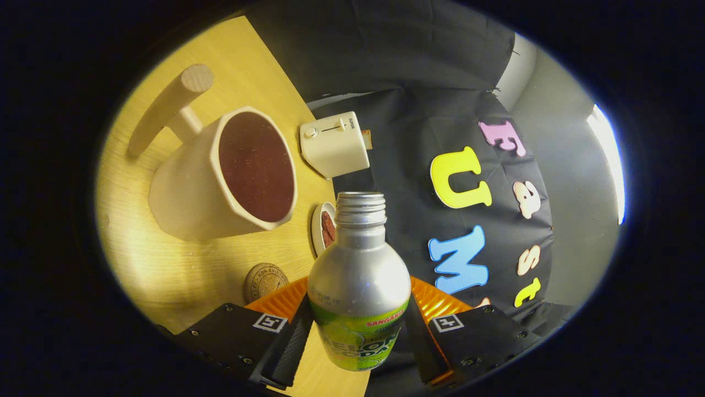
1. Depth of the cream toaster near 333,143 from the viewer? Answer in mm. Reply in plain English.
The range from the camera to the cream toaster near 333,143 is 393 mm.
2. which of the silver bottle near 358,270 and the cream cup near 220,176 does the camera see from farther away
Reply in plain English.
When the silver bottle near 358,270 and the cream cup near 220,176 are compared by camera distance, the farther is the silver bottle.
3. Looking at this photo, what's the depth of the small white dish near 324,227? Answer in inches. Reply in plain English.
Looking through the camera, the small white dish near 324,227 is about 14.8 in away.
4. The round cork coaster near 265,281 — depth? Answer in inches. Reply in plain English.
Seen from the camera, the round cork coaster near 265,281 lies at a depth of 6.9 in.
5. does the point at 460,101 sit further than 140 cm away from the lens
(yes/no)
No
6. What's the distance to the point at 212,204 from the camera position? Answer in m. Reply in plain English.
Along the camera's viewing axis, the point at 212,204 is 0.060 m out.
